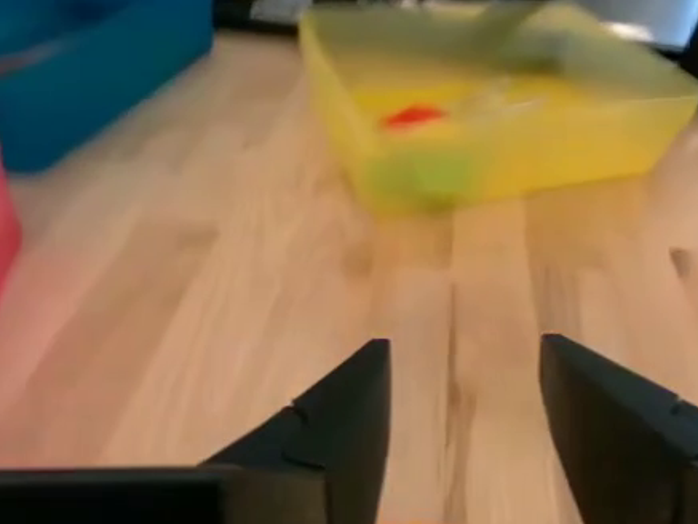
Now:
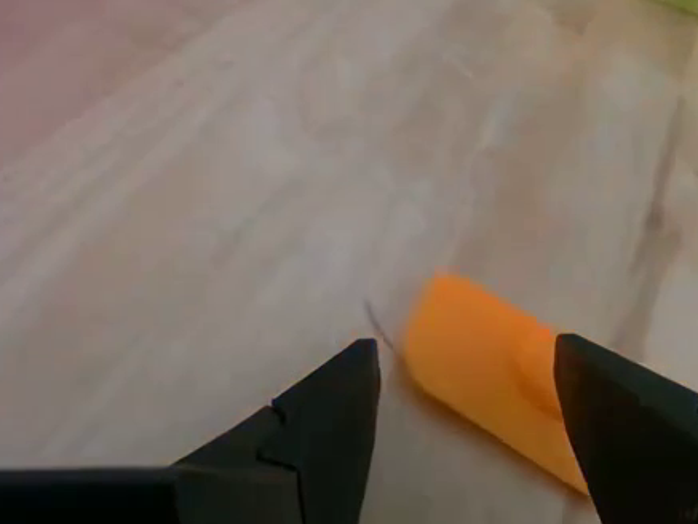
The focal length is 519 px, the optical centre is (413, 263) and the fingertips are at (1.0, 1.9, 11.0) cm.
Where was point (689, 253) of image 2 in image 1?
[483, 408]
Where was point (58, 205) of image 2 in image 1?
out of view
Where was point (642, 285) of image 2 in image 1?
[456, 454]
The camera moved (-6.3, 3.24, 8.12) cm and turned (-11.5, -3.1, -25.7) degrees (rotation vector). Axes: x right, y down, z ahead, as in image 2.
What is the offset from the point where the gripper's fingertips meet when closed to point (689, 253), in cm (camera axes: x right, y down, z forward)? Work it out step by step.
Same point in image 1: (483, 408)
Lens distortion: small
With the camera's turn undone = (483, 408) rotated by (11.5, 3.1, 25.7) degrees = (462, 325)
Parallax in x = 462 − 689 = -227 px
Pixels from centre = 462 − 413 = 49 px
Depth = (focal length × move right − pixels from centre × move ahead) / parallax = (519 × (-6.3) − 49 × 8.12) / (-227) = (-3269.7 − 397.88) / (-227) = -3667.58 / (-227) = 16.2 cm
Right of the camera = (x − centre x) × depth / focal length = (689 − 413) × 16.2 / 519 = 8.6 cm
Down from the camera = (y − centre y) × depth / focal length = (253 − 263) × 16.2 / 519 = -0.3 cm
Offset = (right, down, depth) − fingertips = (8.6, -0.3, 16.2) − (1.0, 1.9, 11.0) = (7.6, -2.2, 5.2) cm
Between the fingers? no
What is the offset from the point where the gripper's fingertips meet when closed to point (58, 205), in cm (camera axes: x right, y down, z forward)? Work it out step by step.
Same point in image 1: out of view, so can't triangulate
Depth ≈ 11.0 cm
Right of the camera = (x − centre x) × depth / focal length = (58 − 413) × 11.0 / 519 = -7.5 cm
Down from the camera = (y − centre y) × depth / focal length = (205 − 263) × 11.0 / 519 = -1.2 cm
Offset = (right, down, depth) − fingertips = (-7.5, -1.2, 11.0) − (1.0, 1.9, 11.0) = (-8.5, -3.1, 0.0) cm
Between the fingers? no
